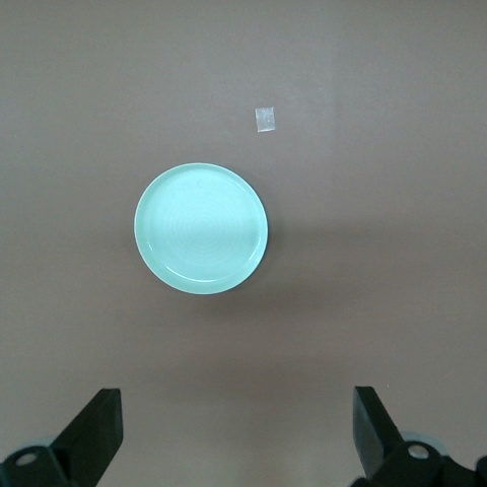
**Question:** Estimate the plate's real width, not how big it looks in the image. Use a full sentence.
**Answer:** Side to side, the width of the plate is about 0.186 meters.

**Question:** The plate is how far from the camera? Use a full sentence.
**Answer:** In camera coordinates, the plate has a depth of 0.556 meters.

